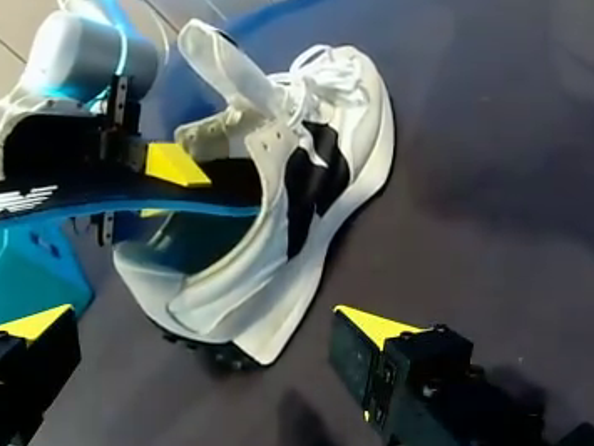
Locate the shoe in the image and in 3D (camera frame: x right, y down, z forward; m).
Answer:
(293, 187), at (-0.002, -0.022, 0.224)

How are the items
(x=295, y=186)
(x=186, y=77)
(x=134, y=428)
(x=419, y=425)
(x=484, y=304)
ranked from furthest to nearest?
(x=186, y=77)
(x=134, y=428)
(x=295, y=186)
(x=484, y=304)
(x=419, y=425)

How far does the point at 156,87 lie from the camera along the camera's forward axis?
2.590 feet

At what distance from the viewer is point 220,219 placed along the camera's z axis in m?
0.22

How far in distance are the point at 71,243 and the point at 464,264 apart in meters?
0.62

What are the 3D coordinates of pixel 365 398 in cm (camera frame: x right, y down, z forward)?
(2.2, 5.1, 9.3)

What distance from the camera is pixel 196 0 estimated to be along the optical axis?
1.96 m

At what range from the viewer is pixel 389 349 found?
0.275 feet

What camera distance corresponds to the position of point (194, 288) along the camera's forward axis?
19.2cm

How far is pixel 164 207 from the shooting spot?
6.22 inches

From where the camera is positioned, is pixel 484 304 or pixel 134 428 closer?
pixel 484 304

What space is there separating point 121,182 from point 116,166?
0.06 m

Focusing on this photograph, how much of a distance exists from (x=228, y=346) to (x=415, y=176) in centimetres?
18.3

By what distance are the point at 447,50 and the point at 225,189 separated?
26.8cm

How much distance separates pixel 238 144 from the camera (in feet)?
0.78

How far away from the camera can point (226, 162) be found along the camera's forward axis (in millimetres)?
234

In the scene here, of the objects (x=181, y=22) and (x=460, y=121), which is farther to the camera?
(x=181, y=22)

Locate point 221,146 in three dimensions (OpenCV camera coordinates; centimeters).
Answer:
(-5.2, -5.3, 23.8)
